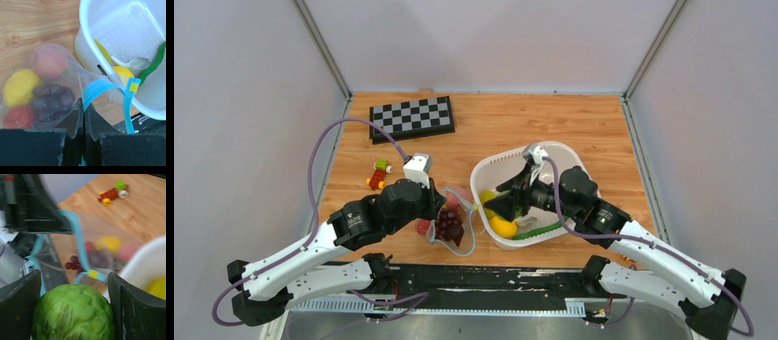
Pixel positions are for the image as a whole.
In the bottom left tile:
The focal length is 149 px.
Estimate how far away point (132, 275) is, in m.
0.268
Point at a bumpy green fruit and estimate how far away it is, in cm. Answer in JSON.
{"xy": [73, 312], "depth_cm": 9.3}
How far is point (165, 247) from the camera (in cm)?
25.8
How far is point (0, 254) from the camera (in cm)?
69.4
